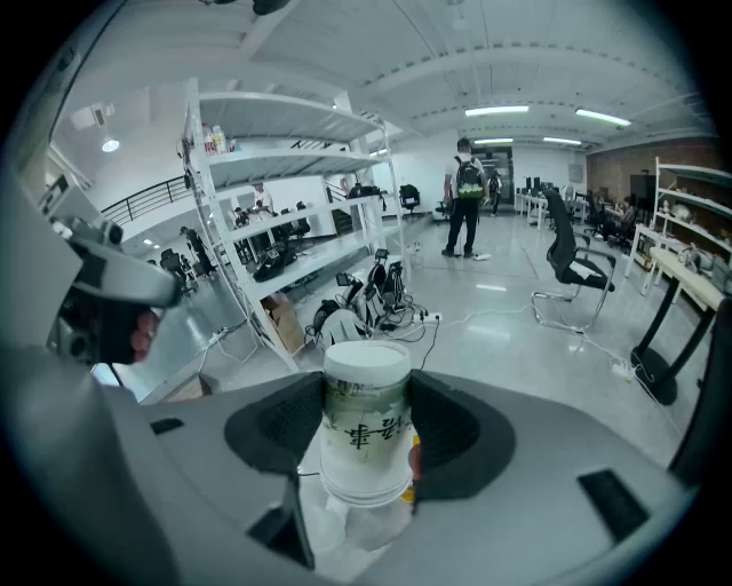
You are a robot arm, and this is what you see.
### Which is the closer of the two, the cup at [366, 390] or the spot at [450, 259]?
cup at [366, 390]

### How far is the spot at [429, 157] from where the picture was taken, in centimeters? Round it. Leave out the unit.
453

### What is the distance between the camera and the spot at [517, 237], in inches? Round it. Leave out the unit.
117

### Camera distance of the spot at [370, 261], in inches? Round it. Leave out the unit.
103

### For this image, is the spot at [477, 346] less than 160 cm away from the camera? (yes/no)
yes

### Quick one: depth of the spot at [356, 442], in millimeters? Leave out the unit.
81

